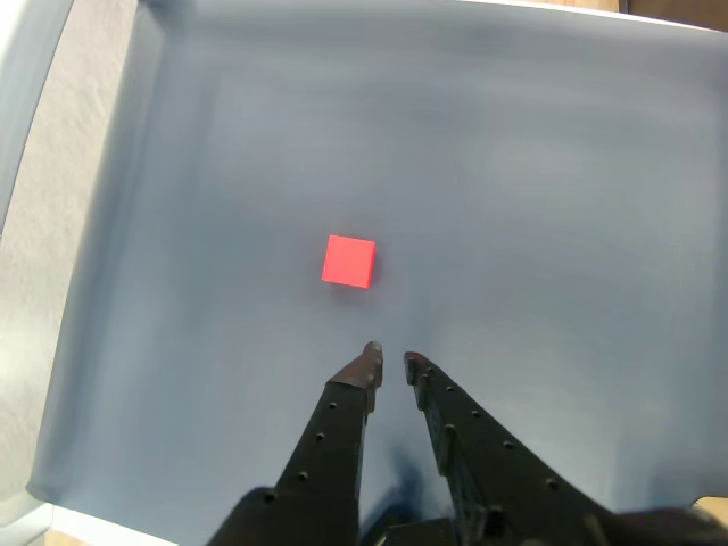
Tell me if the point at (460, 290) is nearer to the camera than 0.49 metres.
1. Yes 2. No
1.
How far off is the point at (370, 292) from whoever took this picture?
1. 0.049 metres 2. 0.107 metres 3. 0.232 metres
3.
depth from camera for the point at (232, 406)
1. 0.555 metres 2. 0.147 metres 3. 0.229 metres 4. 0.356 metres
3.
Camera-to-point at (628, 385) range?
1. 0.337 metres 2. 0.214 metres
2.
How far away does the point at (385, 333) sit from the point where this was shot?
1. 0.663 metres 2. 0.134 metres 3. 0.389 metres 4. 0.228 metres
4.
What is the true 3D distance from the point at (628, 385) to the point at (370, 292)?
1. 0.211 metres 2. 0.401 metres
1.
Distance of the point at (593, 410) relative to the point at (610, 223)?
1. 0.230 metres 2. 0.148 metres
2.
